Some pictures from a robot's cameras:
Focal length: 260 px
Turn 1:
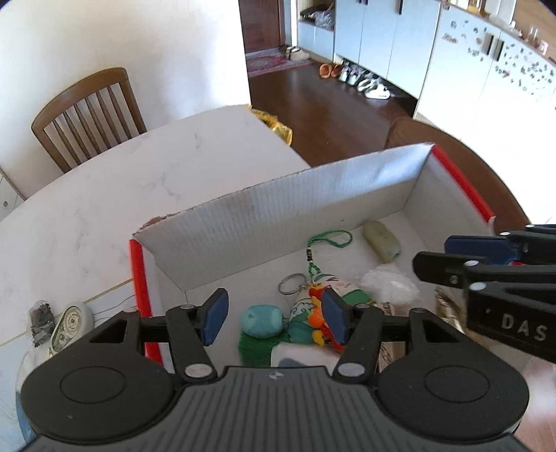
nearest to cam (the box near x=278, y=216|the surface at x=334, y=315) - the surface at x=334, y=315
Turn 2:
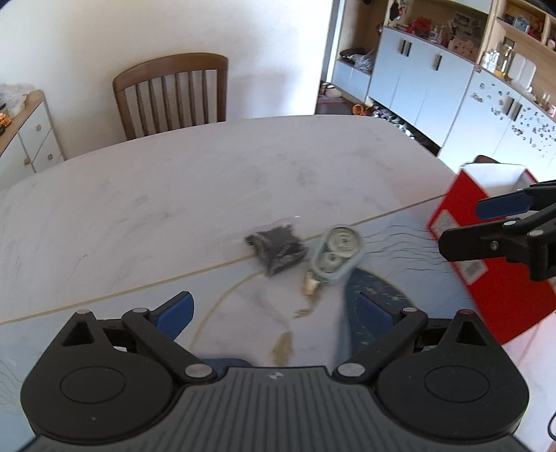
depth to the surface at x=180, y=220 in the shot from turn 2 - 11 inches
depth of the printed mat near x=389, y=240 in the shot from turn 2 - 12 inches
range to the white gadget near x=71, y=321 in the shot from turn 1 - 9 inches
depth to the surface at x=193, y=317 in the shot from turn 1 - 4 inches
